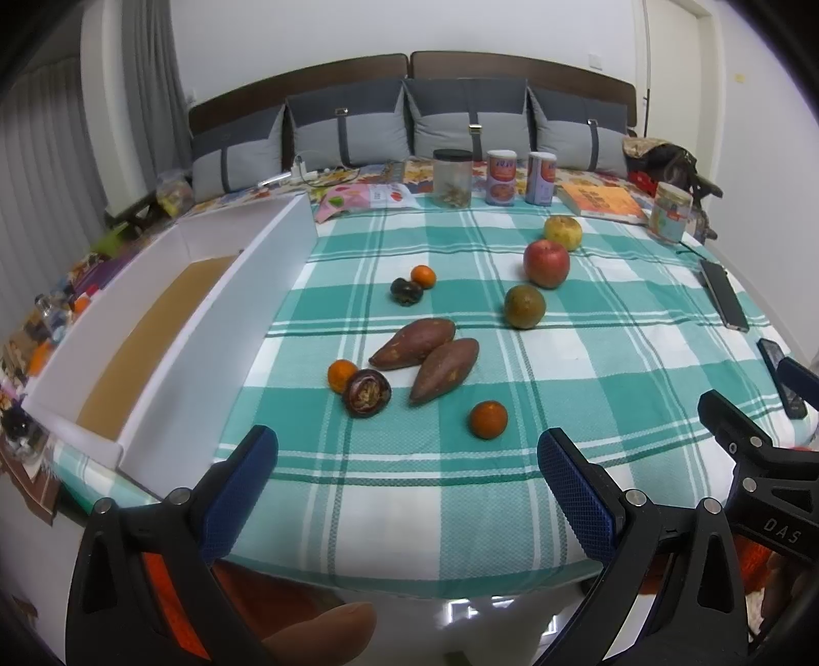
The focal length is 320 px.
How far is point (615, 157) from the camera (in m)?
1.12
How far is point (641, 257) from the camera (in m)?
0.46
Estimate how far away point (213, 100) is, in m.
1.14
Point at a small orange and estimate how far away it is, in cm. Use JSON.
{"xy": [489, 419], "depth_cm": 24.0}
